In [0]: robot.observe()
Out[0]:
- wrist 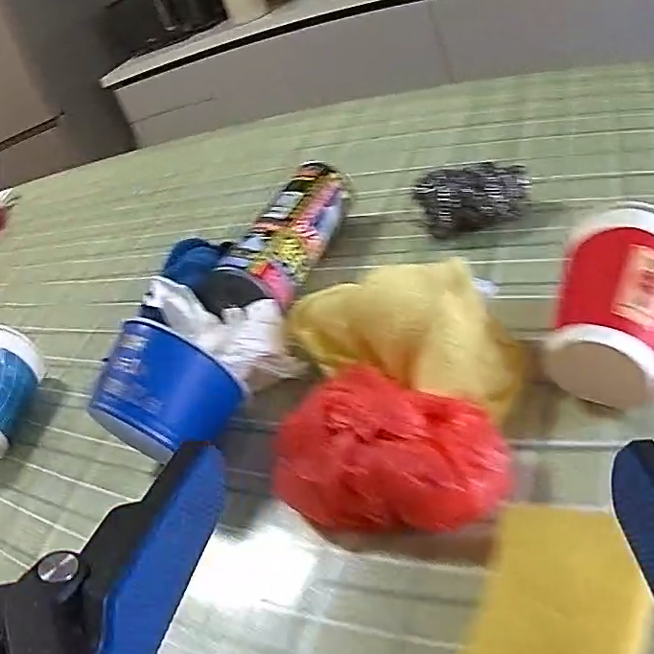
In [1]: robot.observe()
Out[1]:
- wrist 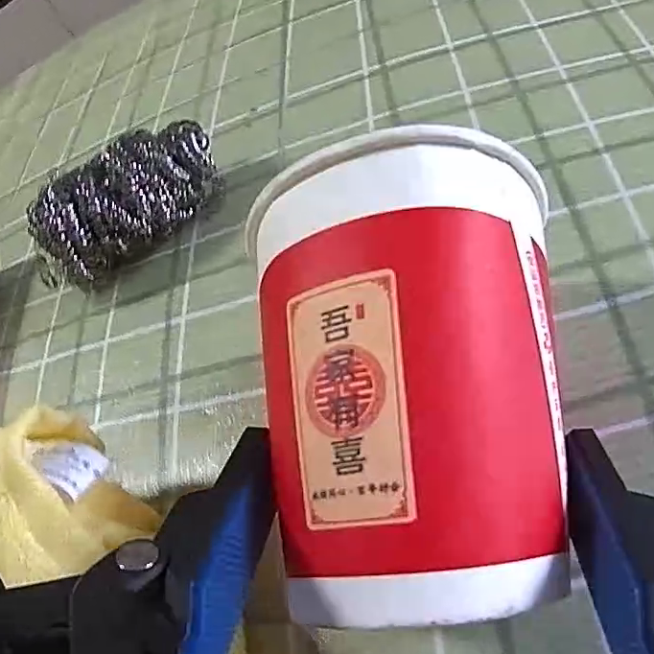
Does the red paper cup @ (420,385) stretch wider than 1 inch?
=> Yep.
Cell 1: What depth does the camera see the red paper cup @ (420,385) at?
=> ~3.6 inches.
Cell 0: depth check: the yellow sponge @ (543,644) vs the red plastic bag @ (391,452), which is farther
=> The red plastic bag.
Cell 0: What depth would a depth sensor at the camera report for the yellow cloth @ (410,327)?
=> ~11.0 inches.
